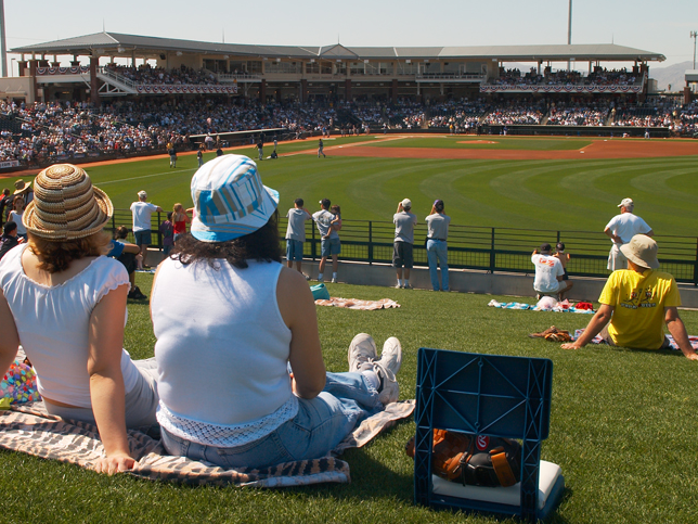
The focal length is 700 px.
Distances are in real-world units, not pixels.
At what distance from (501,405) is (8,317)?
94.1 inches

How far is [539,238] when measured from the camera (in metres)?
19.5

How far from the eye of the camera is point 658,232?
2108 cm

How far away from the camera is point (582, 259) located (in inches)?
675

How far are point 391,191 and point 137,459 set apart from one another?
26468mm

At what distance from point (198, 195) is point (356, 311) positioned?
7463mm

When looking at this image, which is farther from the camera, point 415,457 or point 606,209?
point 606,209

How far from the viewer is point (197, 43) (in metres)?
71.4

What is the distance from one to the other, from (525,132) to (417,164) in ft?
98.0

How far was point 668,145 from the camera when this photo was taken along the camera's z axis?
5226cm

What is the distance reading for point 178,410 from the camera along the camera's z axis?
3.19m

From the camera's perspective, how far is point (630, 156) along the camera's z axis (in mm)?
43675

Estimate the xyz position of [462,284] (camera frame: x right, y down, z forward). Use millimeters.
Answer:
(2659, 534, 16425)

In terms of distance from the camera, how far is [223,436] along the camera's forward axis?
3.14m

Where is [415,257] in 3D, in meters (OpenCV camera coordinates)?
(1.73, -0.11, 18.10)

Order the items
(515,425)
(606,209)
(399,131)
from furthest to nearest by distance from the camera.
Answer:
(399,131), (606,209), (515,425)

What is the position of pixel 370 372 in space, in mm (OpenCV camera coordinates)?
(127, 665, 4206)

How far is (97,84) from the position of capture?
2298 inches

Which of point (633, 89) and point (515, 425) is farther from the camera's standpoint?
point (633, 89)

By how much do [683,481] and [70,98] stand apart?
65730 mm

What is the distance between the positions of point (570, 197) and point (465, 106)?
5385 cm

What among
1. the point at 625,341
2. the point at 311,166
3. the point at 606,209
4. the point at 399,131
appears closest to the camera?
the point at 625,341

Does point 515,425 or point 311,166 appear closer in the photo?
point 515,425
